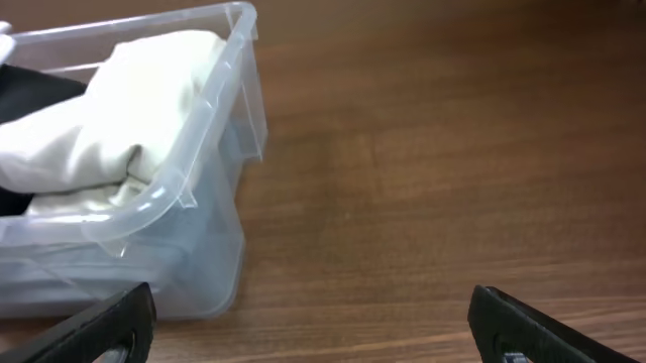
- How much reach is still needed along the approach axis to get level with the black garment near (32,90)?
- 22 cm
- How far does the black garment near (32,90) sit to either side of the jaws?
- left: 26 cm
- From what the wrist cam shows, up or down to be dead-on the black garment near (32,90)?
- up
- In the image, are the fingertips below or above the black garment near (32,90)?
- below
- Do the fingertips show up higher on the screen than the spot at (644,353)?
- yes
